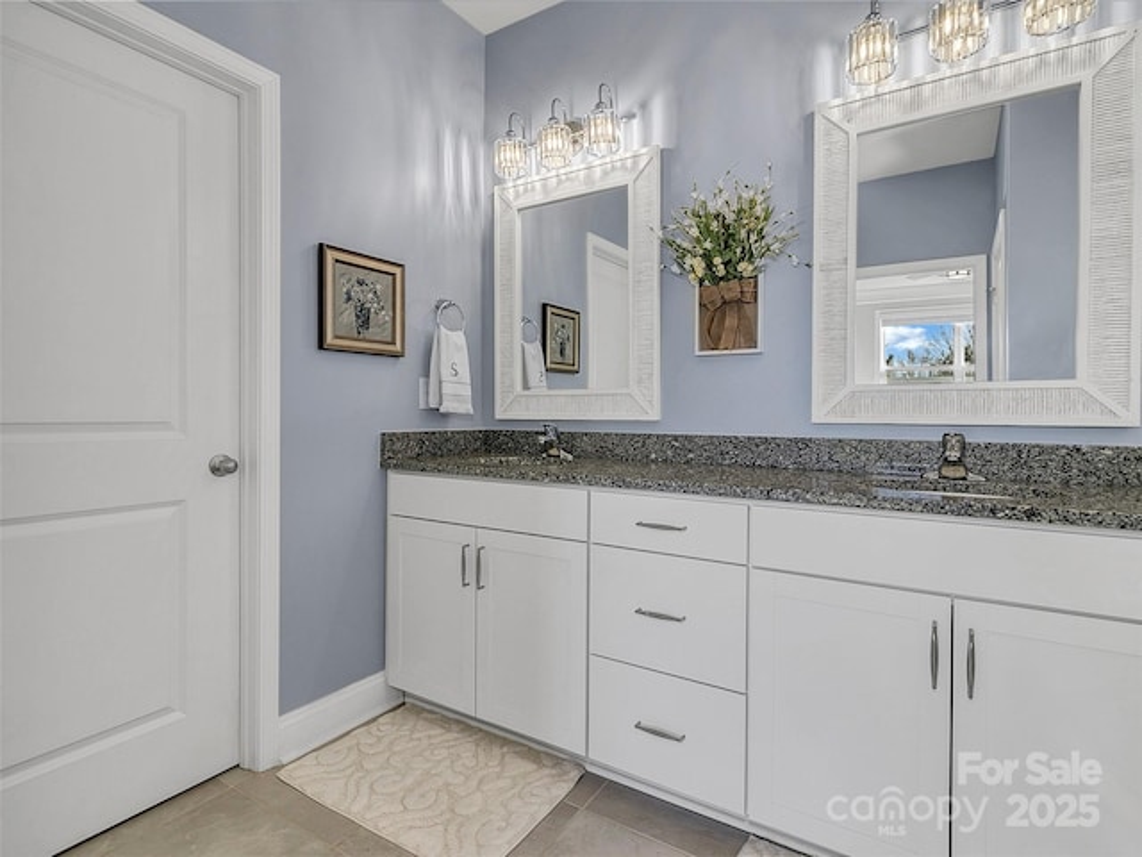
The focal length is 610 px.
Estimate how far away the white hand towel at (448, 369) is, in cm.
240.0
